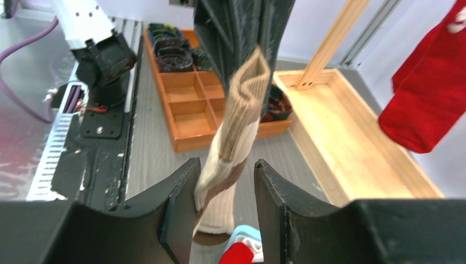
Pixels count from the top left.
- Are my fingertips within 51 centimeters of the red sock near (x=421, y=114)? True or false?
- True.
